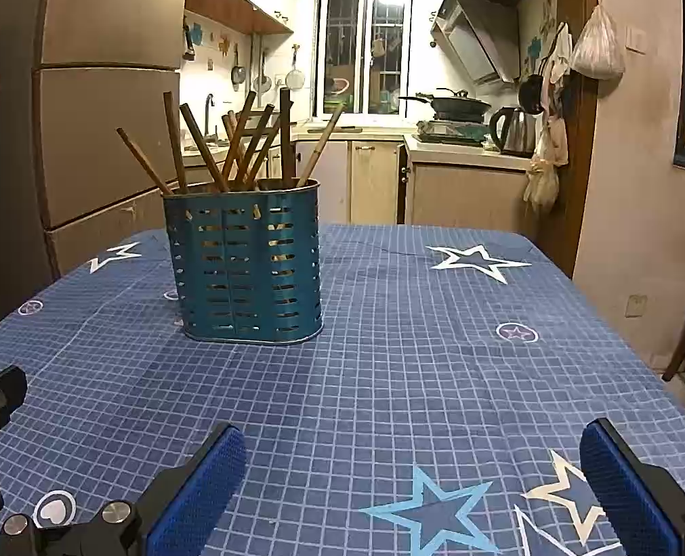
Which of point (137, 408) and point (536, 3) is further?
point (536, 3)

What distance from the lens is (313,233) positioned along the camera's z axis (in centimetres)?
37.2

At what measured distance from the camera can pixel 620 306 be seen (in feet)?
4.417

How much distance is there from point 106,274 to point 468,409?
1.892 feet

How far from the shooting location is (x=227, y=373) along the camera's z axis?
34.5 centimetres

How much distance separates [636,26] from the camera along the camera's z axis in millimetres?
959

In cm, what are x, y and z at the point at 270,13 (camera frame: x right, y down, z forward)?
(-56.2, -180.1, 242.7)

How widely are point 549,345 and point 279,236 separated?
0.271 metres

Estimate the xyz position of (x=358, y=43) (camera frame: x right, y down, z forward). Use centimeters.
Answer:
(6.1, -201.1, 317.5)

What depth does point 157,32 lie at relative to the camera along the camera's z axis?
0.970 meters

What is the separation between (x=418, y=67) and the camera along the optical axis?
3.137m

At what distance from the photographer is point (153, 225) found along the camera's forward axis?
112.1 centimetres

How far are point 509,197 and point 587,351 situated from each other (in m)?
1.316

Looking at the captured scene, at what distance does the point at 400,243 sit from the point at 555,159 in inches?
36.88

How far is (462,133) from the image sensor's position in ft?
6.496

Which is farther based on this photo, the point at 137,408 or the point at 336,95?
the point at 336,95

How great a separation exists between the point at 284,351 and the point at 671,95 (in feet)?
5.046

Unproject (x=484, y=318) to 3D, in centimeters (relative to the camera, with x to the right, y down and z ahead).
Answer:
(14.9, 4.3, 42.1)

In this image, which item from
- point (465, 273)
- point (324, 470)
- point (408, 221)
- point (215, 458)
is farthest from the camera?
point (408, 221)

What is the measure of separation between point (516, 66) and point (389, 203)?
1.433m

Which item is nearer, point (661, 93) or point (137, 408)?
point (137, 408)

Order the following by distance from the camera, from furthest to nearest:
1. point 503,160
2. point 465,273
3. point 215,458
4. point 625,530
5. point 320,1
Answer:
point 320,1 → point 503,160 → point 465,273 → point 215,458 → point 625,530

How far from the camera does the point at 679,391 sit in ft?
4.180
